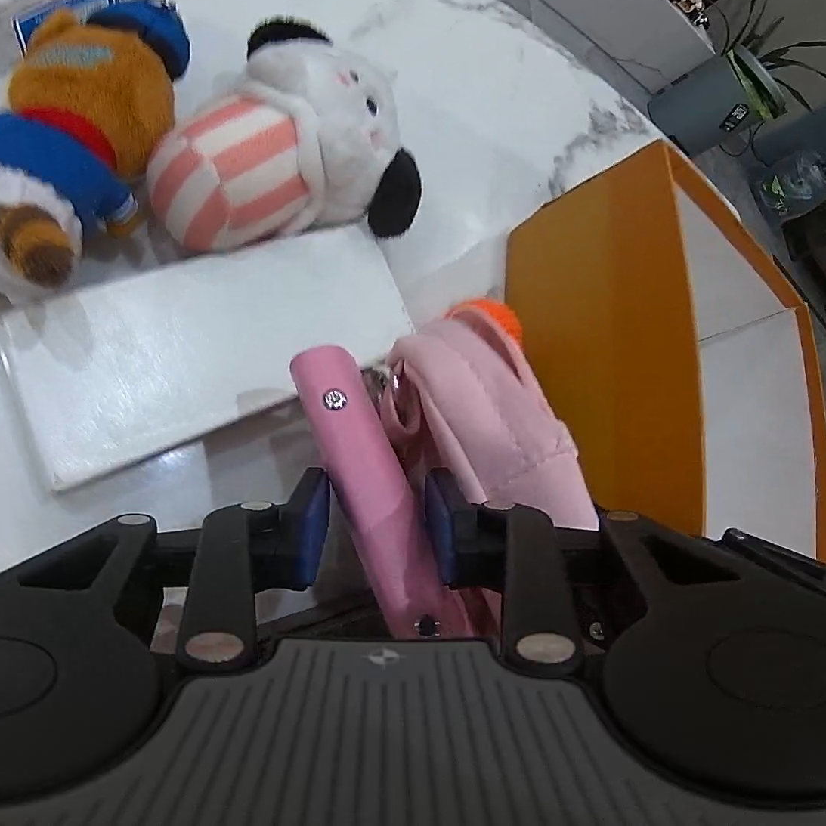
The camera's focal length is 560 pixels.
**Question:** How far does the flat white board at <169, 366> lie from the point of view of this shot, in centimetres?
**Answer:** About 16.6cm

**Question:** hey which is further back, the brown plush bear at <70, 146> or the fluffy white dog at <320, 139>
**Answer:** The fluffy white dog

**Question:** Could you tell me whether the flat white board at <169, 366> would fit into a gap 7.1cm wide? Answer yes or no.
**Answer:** Yes

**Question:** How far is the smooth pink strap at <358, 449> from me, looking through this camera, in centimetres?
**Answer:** About 13.5cm

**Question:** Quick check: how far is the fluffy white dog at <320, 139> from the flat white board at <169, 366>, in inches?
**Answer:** About 3.6in

